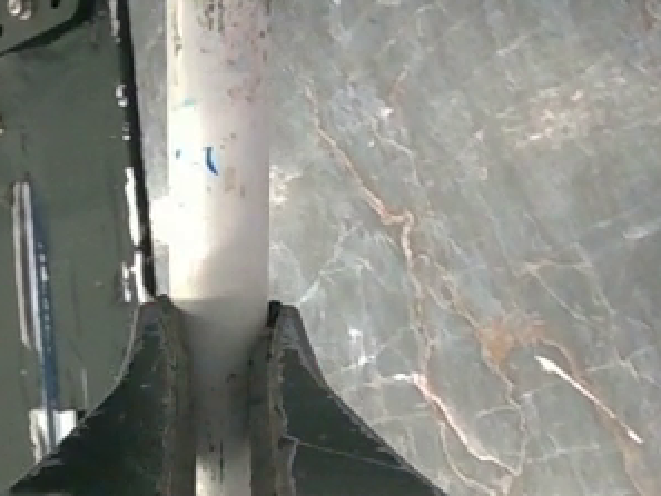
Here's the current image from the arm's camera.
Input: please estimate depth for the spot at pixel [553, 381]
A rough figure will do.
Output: The camera is 27 centimetres from the spot at pixel [553, 381].
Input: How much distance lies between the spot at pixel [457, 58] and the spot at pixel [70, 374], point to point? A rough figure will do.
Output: 21 centimetres or so.
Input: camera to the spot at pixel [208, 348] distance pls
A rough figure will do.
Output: Approximately 13 centimetres.
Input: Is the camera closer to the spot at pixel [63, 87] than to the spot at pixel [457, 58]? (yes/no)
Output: no
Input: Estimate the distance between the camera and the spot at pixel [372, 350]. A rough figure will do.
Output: Approximately 30 centimetres.
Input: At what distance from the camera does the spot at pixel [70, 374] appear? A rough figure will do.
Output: 39 centimetres, roughly.
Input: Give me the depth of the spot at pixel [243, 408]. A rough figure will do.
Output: It's 10 centimetres away.
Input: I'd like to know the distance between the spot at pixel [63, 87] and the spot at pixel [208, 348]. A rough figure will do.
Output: About 29 centimetres apart.
